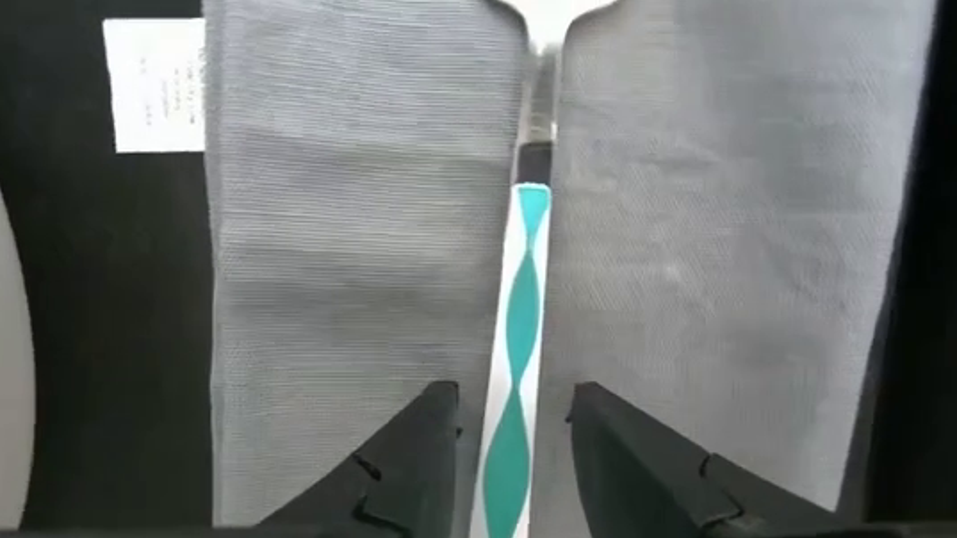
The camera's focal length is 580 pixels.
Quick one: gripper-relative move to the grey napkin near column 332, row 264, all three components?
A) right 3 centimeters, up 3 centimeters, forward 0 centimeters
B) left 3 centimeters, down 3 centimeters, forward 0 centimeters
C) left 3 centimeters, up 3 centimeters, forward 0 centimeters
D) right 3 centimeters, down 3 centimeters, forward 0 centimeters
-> C
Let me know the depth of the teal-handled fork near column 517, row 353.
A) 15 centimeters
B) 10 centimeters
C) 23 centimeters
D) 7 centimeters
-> B
